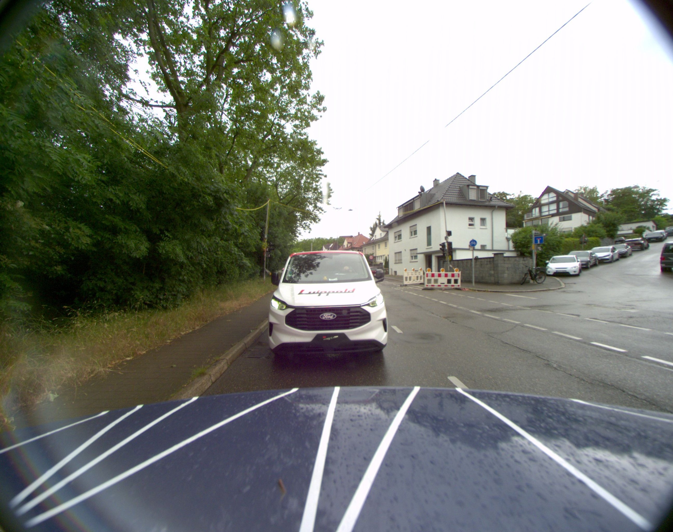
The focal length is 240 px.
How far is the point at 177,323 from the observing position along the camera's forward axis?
544 centimetres

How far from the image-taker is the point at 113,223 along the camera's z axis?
4971mm

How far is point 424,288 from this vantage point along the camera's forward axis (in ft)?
52.4

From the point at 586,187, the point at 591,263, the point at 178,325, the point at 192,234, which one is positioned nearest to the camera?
the point at 178,325

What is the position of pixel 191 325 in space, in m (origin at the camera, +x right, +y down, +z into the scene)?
(-3.53, 1.38, 5.72)

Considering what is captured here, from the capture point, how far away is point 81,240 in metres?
3.98

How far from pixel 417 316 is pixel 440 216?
1907 centimetres

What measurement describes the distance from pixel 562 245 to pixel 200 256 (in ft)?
90.5

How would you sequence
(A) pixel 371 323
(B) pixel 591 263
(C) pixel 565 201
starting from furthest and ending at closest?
1. (C) pixel 565 201
2. (B) pixel 591 263
3. (A) pixel 371 323

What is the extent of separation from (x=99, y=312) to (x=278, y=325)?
501 centimetres

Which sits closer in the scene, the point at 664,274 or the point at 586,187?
the point at 664,274

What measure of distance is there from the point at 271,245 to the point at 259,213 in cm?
310

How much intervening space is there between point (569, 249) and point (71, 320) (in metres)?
35.6

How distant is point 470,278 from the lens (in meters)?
16.8

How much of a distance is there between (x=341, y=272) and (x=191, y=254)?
12.0 feet

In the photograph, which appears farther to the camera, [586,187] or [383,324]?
[586,187]

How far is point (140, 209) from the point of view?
16.5 feet

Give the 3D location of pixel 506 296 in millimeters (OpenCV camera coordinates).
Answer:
(8116, 1338, 11338)

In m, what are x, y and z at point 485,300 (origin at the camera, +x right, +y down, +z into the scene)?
(6.52, 1.40, 10.44)

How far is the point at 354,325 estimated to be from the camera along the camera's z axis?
337cm

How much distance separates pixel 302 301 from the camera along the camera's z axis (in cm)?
365

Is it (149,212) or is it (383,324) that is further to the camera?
(149,212)

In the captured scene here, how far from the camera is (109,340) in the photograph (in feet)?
11.6
